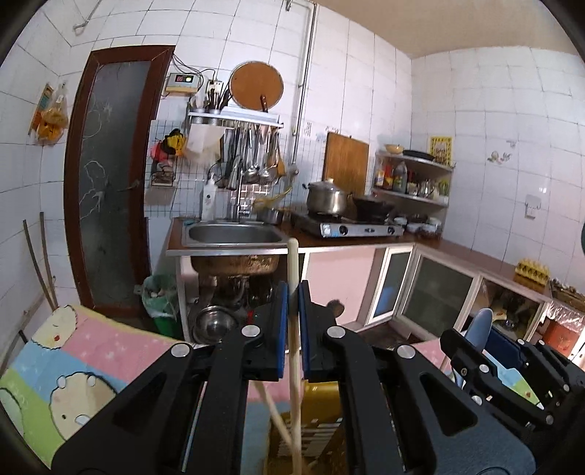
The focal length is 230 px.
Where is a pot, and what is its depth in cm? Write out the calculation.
Pixel: (325, 198)
Edges: (306, 202), (349, 193)
Span in the image = sqrt((349 - 306)^2 + (202 - 193)^2) = 44 px
Actual span: about 26.0 cm
Distance from the camera = focal length * actual span / span in the image = 230 * 26.0 / 44 = 135.9 cm
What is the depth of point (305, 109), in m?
1.439
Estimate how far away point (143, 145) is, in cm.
105.5
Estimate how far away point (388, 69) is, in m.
1.677
